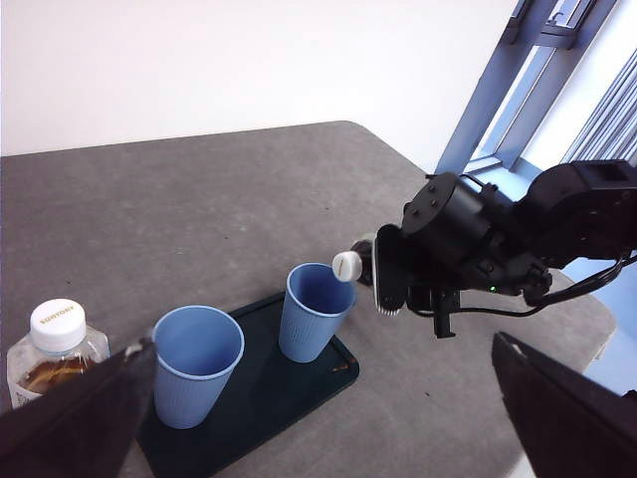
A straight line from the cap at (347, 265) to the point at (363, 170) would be 627 millimeters long.
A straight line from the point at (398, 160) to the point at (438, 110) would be 559 millimeters long.
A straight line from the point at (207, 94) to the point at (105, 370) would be 865 millimeters long.
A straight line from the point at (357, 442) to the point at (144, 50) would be 677 millimeters long.
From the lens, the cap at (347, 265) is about 442 millimeters away.
